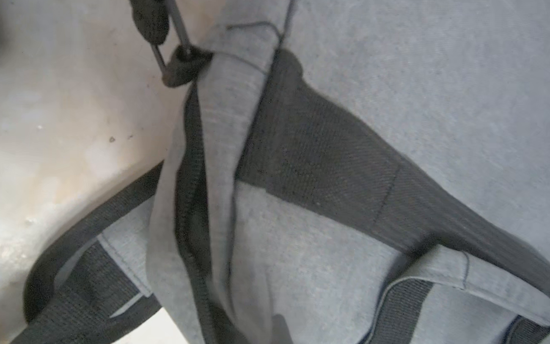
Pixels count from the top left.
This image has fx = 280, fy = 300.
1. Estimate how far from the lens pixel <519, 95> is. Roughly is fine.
164 mm
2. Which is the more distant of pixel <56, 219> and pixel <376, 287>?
pixel <376, 287>
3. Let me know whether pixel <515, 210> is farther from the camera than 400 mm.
no
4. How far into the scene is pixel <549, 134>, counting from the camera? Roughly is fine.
185 mm
